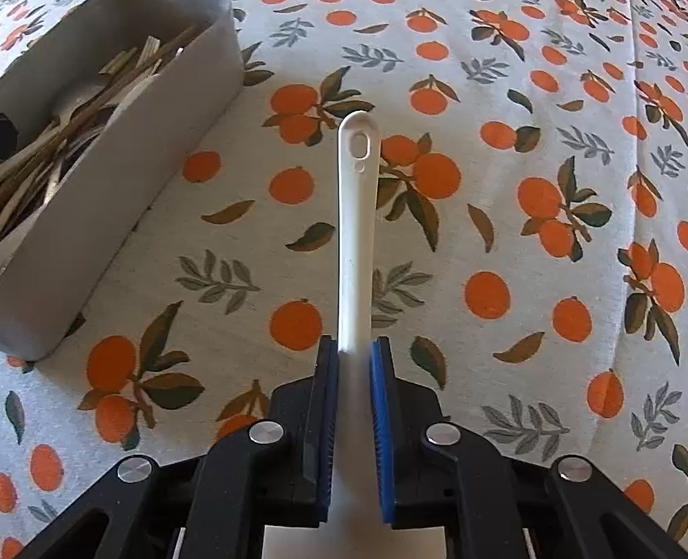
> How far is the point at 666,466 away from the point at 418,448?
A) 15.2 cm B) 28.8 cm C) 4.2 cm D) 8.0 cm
A
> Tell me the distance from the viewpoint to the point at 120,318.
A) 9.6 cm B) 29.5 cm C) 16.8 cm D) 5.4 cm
C
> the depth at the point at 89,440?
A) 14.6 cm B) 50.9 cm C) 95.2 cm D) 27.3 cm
A
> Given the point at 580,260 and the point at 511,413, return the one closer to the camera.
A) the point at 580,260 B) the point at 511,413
B
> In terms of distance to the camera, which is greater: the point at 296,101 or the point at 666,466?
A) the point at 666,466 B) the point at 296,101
B
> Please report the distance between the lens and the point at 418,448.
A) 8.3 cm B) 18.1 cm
A
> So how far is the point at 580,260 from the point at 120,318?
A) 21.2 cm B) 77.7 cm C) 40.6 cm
A
